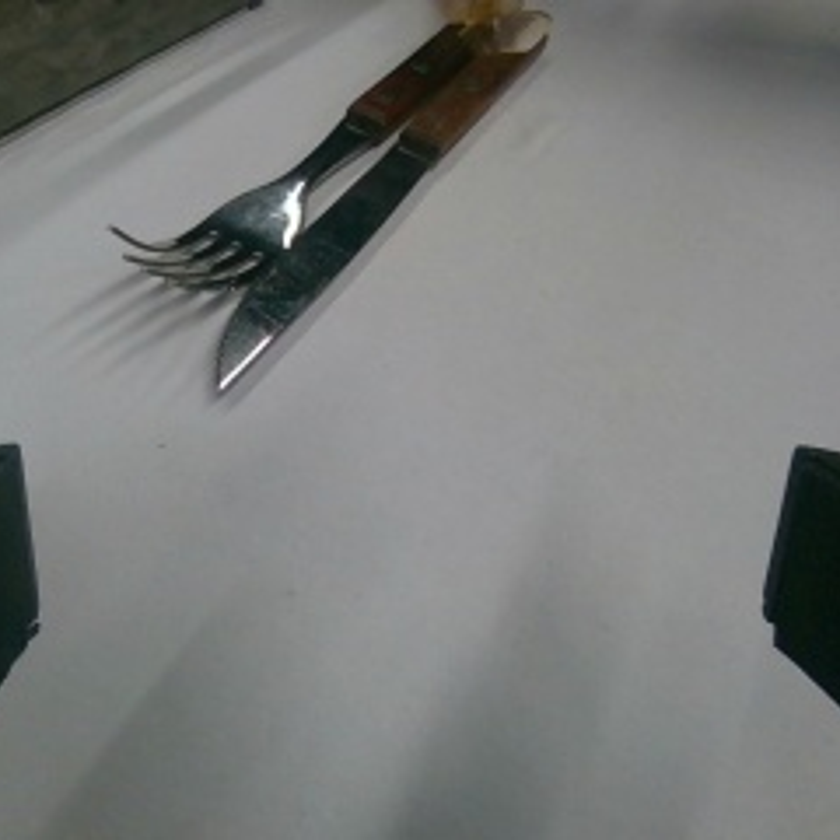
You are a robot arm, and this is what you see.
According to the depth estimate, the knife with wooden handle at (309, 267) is 18.7 cm from the camera.
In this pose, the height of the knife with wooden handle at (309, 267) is 1.9 cm.
